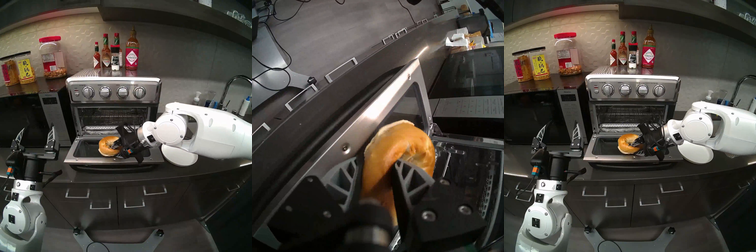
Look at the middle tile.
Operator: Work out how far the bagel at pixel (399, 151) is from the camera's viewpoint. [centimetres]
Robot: The range from the camera to the bagel at pixel (399, 151) is 10.6 centimetres.
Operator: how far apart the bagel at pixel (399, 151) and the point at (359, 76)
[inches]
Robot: The bagel at pixel (399, 151) and the point at (359, 76) sit about 6.5 inches from each other.
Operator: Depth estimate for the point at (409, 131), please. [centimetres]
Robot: The point at (409, 131) is at a depth of 11.9 centimetres.
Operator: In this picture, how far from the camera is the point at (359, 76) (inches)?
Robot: Seen from the camera, the point at (359, 76) lies at a depth of 8.5 inches.
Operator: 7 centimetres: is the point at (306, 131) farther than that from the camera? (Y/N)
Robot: Y.
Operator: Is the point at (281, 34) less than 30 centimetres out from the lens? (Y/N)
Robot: N.
